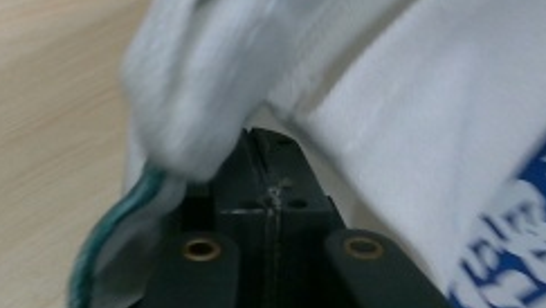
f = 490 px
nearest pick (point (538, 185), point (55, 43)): point (538, 185)
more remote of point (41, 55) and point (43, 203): point (41, 55)
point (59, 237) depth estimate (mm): 196
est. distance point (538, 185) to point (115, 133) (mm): 167
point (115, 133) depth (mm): 222
